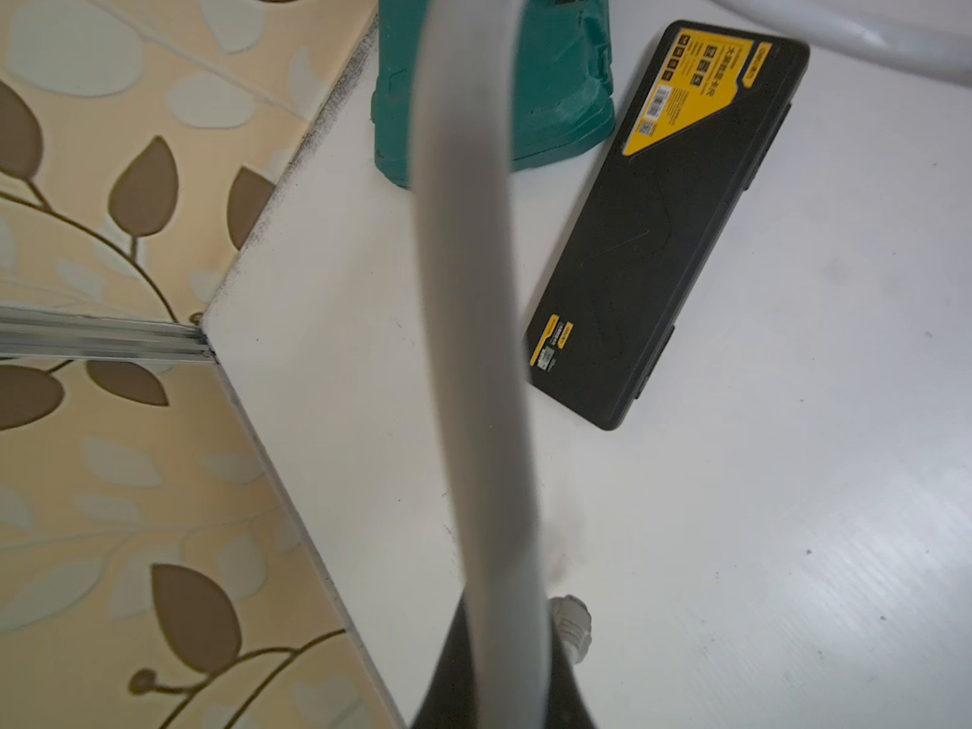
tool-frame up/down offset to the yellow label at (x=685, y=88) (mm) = up by 113
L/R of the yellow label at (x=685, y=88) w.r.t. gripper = right
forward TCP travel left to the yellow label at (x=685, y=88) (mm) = 243
